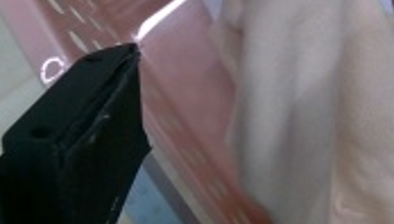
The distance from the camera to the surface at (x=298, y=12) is 143mm.
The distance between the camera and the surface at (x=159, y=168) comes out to 144mm.
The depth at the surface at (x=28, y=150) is 71mm.
